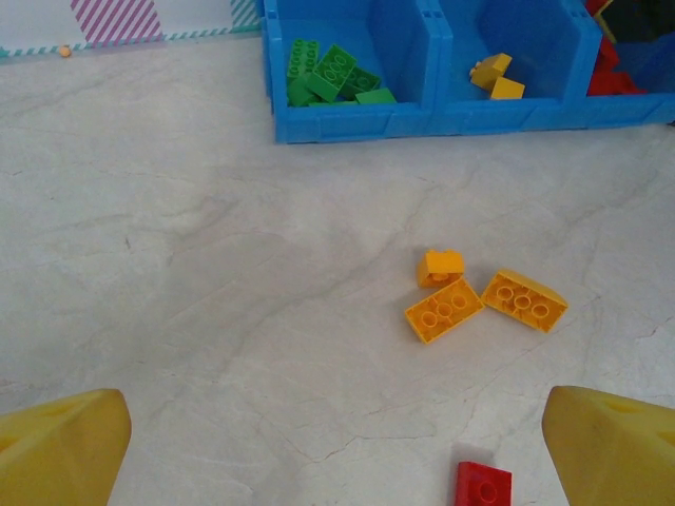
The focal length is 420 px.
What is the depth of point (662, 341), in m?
0.37
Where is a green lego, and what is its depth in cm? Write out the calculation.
Position in the image: (331, 73)
Edges: (317, 63), (344, 82)
Span in pixels = √((344 - 317)² + (82 - 63)²) = 33 px
Real span ≈ 3.3 cm
Distance = focal length · real span / span in pixels = 420 · 3.3 / 33 = 42.0 cm
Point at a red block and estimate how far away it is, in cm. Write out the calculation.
Position in the image: (483, 485)
Edges: (457, 483), (510, 483)
Span in pixels = 510 - 457 = 53 px
Real span ≈ 3.6 cm
Distance = focal length · real span / span in pixels = 420 · 3.6 / 53 = 28.5 cm
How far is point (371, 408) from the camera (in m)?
0.32
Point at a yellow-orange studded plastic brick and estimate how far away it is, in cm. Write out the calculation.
Position in the image: (512, 294)
Edges: (491, 283), (560, 317)
Span in pixels = √((560 - 491)² + (317 - 283)²) = 77 px
Real span ≈ 6.2 cm
Distance = focal length · real span / span in pixels = 420 · 6.2 / 77 = 33.8 cm
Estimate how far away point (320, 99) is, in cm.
43.0
